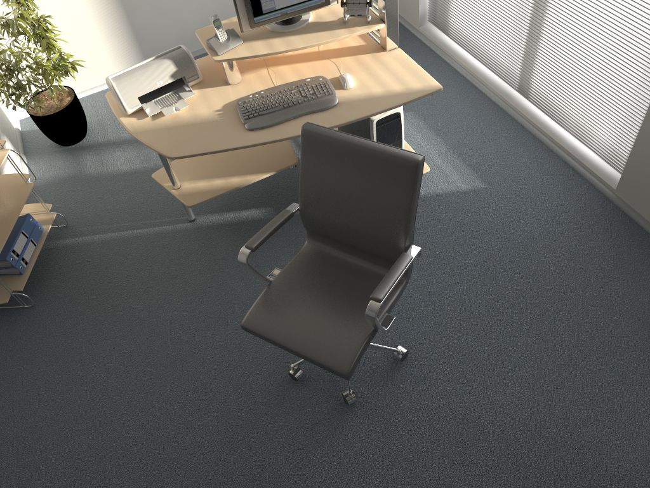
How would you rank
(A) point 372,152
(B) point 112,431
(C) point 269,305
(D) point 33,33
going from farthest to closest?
(D) point 33,33
(B) point 112,431
(C) point 269,305
(A) point 372,152

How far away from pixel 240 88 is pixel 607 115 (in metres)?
1.91

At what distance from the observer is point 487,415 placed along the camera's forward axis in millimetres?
2399

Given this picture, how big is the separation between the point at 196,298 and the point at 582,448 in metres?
1.93

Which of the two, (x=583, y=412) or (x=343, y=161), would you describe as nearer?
(x=343, y=161)

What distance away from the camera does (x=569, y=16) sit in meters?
2.92

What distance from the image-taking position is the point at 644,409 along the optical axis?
7.67 ft

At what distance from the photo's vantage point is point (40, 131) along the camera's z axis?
4.07 meters

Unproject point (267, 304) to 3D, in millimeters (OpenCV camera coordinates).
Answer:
(-227, 240, 2226)

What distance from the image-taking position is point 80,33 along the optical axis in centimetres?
399

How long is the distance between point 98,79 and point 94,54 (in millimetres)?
200

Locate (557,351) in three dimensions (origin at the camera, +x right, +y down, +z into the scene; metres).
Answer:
(1.05, 0.48, 2.55)

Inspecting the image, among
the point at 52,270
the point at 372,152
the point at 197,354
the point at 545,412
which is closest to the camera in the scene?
the point at 372,152

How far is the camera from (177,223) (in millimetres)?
3328

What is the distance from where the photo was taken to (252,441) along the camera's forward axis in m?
2.45

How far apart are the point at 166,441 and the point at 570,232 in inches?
88.3

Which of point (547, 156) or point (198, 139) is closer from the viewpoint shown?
point (198, 139)

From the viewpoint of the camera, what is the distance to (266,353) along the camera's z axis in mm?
2710

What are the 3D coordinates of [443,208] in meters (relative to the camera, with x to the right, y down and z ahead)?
(0.66, -0.20, 3.16)

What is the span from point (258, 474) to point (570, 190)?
222 cm

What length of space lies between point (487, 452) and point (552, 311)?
2.54 feet

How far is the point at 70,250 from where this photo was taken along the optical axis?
3295 millimetres
